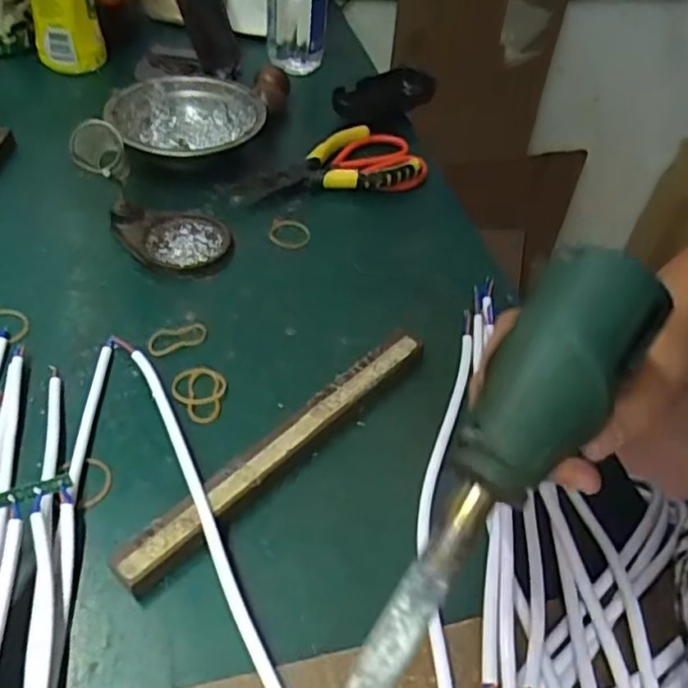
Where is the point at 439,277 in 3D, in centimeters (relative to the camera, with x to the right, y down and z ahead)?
(7.3, -5.1, 49.0)

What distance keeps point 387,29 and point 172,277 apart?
1.556 feet

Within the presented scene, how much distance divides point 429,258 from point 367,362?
0.485 ft

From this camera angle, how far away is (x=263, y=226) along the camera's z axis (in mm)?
491

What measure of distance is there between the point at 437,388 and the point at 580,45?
55.5 cm

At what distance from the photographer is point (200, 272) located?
0.448m

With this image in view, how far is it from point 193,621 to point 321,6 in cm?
49.6

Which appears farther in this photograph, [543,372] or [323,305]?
[323,305]

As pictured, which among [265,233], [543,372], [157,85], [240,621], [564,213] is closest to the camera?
[543,372]

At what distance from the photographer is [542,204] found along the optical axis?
1.017 metres

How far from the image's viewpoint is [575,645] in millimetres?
284

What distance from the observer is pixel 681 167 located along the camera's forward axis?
3.337ft

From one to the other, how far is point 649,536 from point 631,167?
2.658ft

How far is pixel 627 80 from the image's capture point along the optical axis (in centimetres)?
81.4

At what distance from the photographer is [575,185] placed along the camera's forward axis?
1.001 m

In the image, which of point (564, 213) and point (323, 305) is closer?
point (323, 305)

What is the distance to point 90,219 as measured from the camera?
47.8cm

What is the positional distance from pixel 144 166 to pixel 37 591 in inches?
12.53

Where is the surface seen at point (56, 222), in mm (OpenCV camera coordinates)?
(-215, -91, 482)

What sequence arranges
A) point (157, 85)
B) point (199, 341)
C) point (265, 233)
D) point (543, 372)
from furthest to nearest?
point (157, 85) → point (265, 233) → point (199, 341) → point (543, 372)

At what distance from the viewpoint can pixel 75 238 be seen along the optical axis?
18.43 inches

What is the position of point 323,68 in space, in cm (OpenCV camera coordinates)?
(-2.0, -26.4, 61.8)
